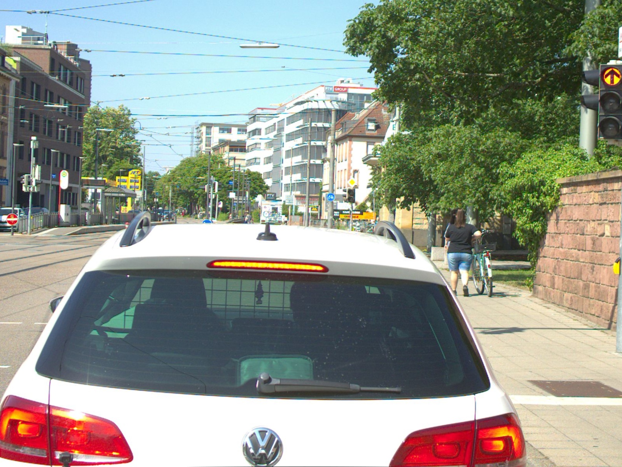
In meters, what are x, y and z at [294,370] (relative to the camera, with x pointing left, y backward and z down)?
(0.05, -3.70, 0.38)

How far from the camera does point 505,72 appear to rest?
103ft

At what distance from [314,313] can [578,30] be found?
23.3 meters

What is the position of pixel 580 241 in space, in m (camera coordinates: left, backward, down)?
(-4.14, -20.55, 0.12)

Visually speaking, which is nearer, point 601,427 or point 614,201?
point 601,427

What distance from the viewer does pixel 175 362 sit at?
3660mm

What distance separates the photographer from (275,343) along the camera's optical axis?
3.78 m

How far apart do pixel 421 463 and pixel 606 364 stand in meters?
10.5

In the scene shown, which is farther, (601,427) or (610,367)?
(610,367)

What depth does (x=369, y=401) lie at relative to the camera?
356 centimetres

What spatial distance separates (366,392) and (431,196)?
159 feet

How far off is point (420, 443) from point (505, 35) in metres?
22.8

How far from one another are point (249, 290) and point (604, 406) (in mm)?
7276

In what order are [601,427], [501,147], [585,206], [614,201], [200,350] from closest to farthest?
[200,350]
[601,427]
[614,201]
[585,206]
[501,147]

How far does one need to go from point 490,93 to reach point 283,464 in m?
26.6

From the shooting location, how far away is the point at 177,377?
374cm

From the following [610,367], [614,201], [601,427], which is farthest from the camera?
[614,201]

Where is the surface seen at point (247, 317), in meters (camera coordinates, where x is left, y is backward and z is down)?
(0.18, -3.89, 0.24)

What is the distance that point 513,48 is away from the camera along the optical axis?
1002 inches

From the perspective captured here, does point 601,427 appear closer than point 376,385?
No

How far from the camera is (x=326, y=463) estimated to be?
361 cm

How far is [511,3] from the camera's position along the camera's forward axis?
2359 cm

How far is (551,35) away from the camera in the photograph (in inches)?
1086
